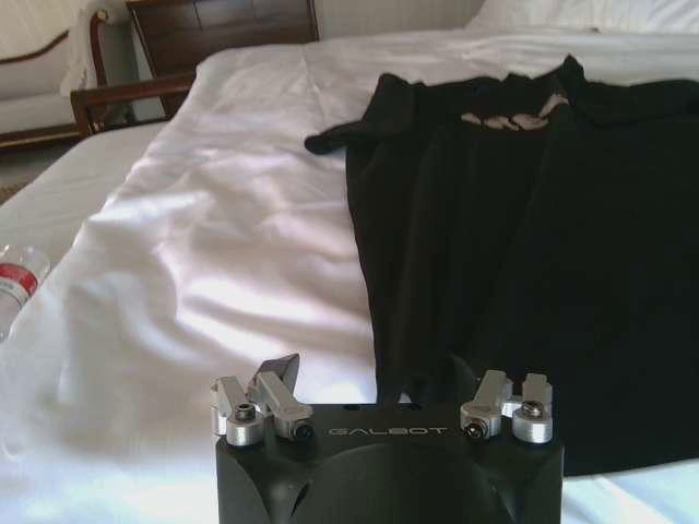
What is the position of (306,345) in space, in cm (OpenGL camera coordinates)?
(-2.7, -4.7, -26.4)

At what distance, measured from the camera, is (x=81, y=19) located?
2.45 meters

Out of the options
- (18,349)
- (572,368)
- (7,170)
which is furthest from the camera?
(7,170)

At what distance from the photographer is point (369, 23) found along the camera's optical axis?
3.31m

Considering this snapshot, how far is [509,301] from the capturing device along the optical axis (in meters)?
0.27

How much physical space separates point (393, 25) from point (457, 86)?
10.037 ft

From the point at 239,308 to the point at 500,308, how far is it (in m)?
0.17

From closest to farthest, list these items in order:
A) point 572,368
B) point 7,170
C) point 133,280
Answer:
1. point 572,368
2. point 133,280
3. point 7,170

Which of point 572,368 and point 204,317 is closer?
point 572,368

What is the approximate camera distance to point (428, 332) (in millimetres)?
255

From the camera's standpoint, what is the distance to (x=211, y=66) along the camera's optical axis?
1.39m

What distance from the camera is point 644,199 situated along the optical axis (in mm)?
340

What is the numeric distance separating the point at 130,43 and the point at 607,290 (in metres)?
3.38

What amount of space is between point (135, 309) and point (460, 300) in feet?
0.74

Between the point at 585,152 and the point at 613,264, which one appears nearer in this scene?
the point at 613,264

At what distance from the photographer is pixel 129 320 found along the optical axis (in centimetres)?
29.7

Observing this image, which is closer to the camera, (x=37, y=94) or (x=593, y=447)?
(x=593, y=447)

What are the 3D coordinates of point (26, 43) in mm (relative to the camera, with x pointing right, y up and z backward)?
(-2260, 1575, -2977)

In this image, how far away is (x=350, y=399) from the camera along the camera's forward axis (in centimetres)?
23.6

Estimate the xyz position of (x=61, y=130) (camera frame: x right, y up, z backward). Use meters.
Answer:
(-1.805, 0.864, -2.659)

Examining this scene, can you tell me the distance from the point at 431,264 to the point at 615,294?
0.376 ft

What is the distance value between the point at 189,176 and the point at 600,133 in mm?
472

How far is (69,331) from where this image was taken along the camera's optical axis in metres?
0.29
